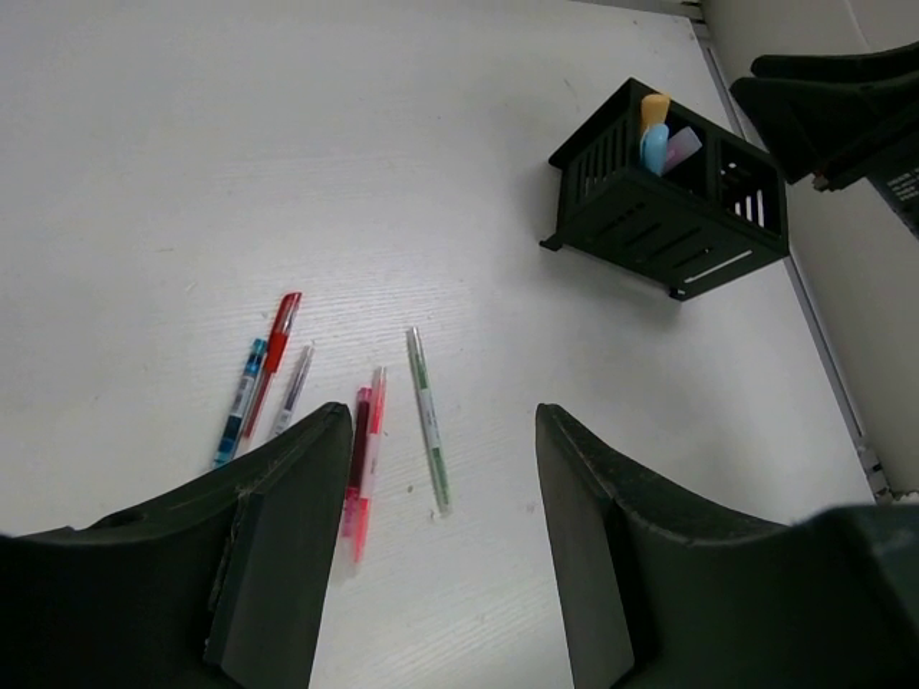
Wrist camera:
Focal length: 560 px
<question>For a narrow frame that holds only half the photo, left or right, which half should go in so the black compartmented box at (694, 228) is excluded?</question>
<answer>Left.</answer>
<question>To approach the blue pen at (253, 365) from its side facing toward the gripper, should you come in from the left or right, in the camera's view?</question>
<answer>Right.</answer>
